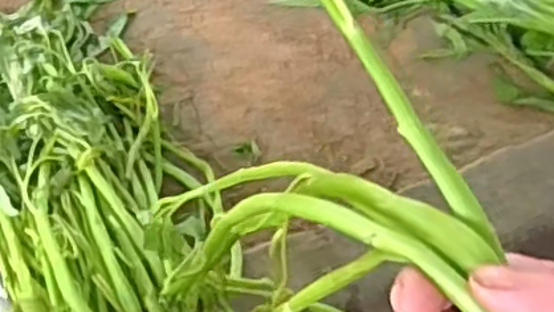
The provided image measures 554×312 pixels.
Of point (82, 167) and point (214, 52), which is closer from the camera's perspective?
point (82, 167)

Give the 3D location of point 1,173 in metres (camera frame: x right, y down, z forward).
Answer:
(-0.248, 0.016, 0.678)

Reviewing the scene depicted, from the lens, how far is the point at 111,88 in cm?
76.1

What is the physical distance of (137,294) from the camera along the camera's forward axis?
60.0 centimetres

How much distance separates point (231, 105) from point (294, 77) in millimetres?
77

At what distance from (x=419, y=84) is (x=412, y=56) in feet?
0.113

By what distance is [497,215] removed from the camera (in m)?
0.723

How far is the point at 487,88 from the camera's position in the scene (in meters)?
0.845

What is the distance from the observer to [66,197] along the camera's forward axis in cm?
65.3

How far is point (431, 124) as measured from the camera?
2.655 ft

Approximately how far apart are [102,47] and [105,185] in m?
0.207

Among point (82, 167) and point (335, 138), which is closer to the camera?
point (82, 167)

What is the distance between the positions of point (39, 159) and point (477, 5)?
46.8 cm

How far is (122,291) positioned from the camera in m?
0.599

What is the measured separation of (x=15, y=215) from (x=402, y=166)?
14.33 inches

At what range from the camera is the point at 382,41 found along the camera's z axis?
864 millimetres

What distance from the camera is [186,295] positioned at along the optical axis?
49.9cm

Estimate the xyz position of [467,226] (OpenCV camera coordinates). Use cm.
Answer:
(6.3, 2.4, 28.4)

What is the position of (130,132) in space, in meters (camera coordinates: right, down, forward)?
(-0.144, -0.023, 0.757)

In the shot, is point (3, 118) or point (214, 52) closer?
point (3, 118)

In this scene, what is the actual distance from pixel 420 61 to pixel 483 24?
0.076 m
